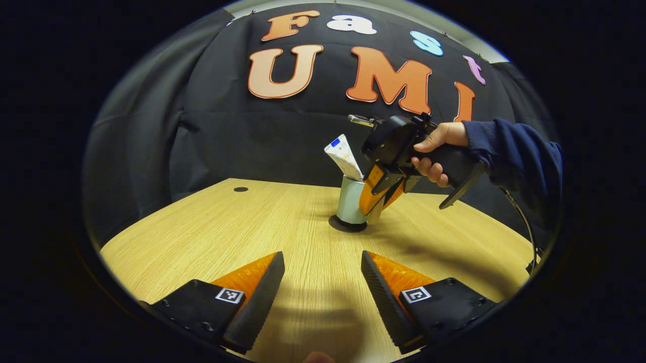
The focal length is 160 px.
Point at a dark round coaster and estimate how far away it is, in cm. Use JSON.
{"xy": [347, 225], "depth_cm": 38.3}
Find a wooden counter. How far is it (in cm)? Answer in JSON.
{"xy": [282, 232], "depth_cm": 33.1}
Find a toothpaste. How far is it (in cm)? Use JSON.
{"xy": [343, 157], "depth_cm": 30.2}
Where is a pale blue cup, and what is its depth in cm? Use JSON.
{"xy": [350, 203], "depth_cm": 34.7}
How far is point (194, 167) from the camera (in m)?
0.55
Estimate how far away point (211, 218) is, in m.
0.33
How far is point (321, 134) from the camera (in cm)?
61.2
